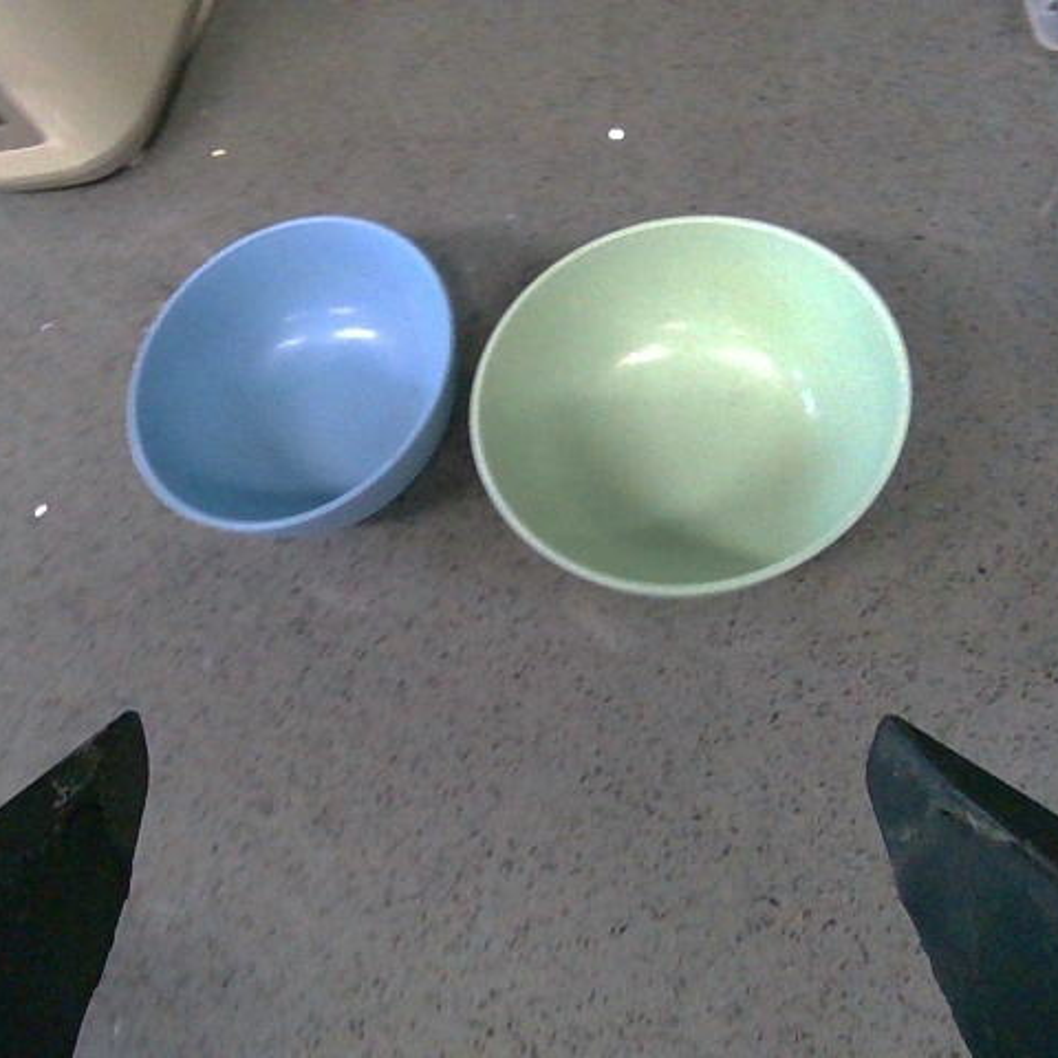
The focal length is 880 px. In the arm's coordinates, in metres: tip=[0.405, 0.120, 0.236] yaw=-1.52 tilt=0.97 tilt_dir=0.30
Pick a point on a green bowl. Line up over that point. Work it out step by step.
Green bowl: pixel (691, 417)
Where the gripper would land: (650, 850)
Offset right in the picture ~ 0.029 m
Offset up in the picture ~ 0.151 m
Picture right, in the arm's axes = (cos(yaw), sin(yaw)) = (cos(-1.52), sin(-1.52)) = (0.051, -0.999)
Picture up, in the arm's axes = (-sin(yaw), cos(yaw)) = (0.999, 0.051)
Move = offset right * picture right + offset up * picture up = 0.029 * (0.051, -0.999) + 0.151 * (0.999, 0.051) = (0.152, -0.021) m
New position = tip + move = (0.405, 0.120) + (0.152, -0.021) = (0.557, 0.099) m
Length of the move = sqrt(0.152**2 + (-0.021)**2) = 0.153 m
Already lined up (within 0.02 m)? 0.153 >= 0.02, so no
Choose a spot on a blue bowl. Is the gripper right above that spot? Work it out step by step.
Blue bowl: pixel (294, 373)
Where the gripper would land: (650, 850)
Offset right in the picture ~ -0.130 m
Offset up in the picture ~ 0.194 m
Picture right, in the arm's axes = (cos(yaw), sin(yaw)) = (cos(-1.52), sin(-1.52)) = (0.051, -0.999)
Picture up, in the arm's axes = (-sin(yaw), cos(yaw)) = (0.999, 0.051)
Move = offset right * picture right + offset up * picture up = -0.130 * (0.051, -0.999) + 0.194 * (0.999, 0.051) = (0.187, 0.140) m
New position = tip + move = (0.405, 0.120) + (0.187, 0.140) = (0.592, 0.260) m
Length of the move = sqrt(0.187**2 + 0.140**2) = 0.234 m
Lined up (within 0.02 m)? 0.234 >= 0.02, so no
